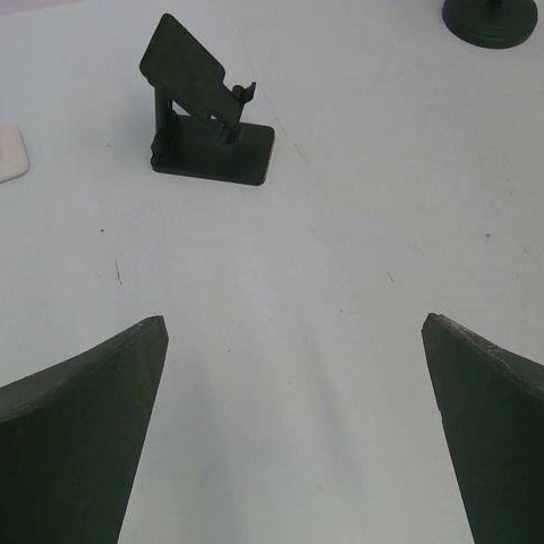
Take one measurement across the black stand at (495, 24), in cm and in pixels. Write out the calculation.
Real size ≈ 10.3 cm
Endpoints: (447, 24), (535, 24)
Size in the image = 535 - 447 = 88 px
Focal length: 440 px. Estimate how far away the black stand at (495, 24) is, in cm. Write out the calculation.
Distance = focal length · real size / size in the image = 440 · 10.3 / 88 = 51.5 cm
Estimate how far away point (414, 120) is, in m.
0.47
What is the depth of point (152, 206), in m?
0.42
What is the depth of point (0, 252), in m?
0.39
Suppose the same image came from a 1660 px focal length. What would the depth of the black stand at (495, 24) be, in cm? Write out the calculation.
Distance = focal length · real size / size in the image = 1660 · 10.3 / 88 = 194.3 cm
